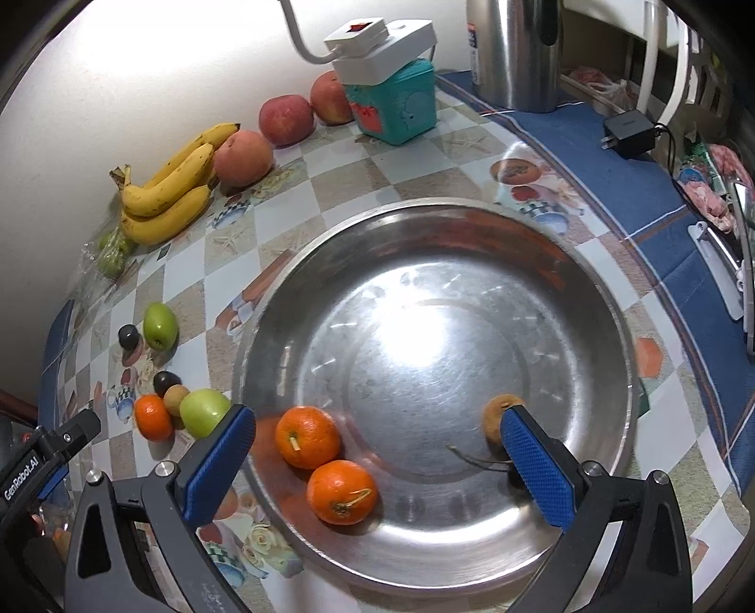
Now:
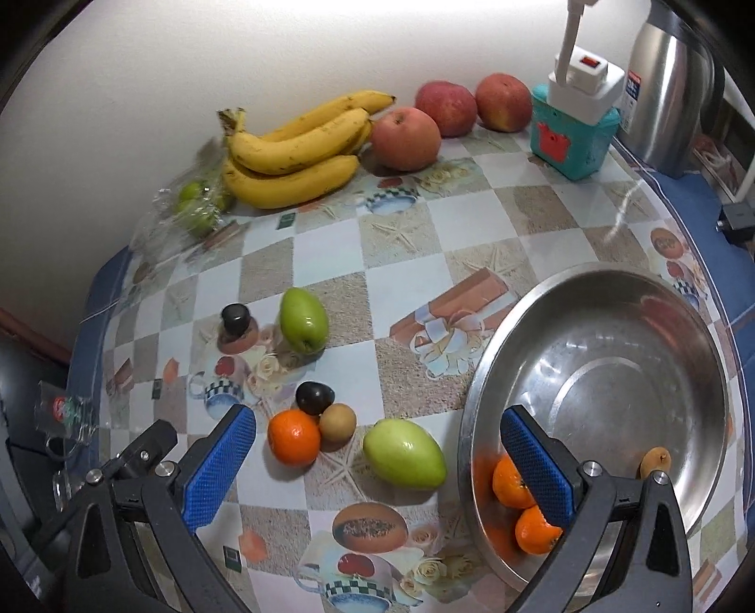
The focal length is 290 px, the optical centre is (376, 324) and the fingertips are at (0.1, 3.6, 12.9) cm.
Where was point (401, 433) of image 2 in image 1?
[205, 401]
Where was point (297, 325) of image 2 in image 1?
[149, 329]
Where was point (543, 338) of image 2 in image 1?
[330, 297]
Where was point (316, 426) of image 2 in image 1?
[162, 404]
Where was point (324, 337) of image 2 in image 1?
[172, 336]
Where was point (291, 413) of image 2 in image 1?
[147, 396]
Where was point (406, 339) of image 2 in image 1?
[225, 325]
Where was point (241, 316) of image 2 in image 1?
[130, 333]
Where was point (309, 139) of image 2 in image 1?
[169, 180]
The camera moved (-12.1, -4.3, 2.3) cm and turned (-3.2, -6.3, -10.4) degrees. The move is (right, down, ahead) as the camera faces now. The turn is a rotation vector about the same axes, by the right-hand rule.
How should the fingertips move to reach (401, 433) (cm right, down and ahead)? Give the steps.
Match in image 1: (205, 401)
Lens distortion: too large to triangulate
Estimated depth ~ 15.5 cm
Right of the camera ~ 1.5 cm
Down from the camera ~ 6.2 cm
From the fingertips = (right, down, depth) - fingertips = (1.5, 6.2, 15.5) - (0.1, 3.6, 12.9) = (1.4, 2.6, 2.6) cm
Would closing now pinch that exact spot? no
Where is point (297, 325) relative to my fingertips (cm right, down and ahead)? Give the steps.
Match in image 1: (149, 329)
Lens distortion: too large to triangulate
Estimated depth ~ 19.9 cm
Right of the camera ~ -5.6 cm
Down from the camera ~ 0.1 cm
From the fingertips = (right, down, depth) - fingertips = (-5.6, 0.1, 19.9) - (0.1, 3.6, 12.9) = (-5.7, -3.5, 7.0) cm
Would closing now pinch that exact spot? no
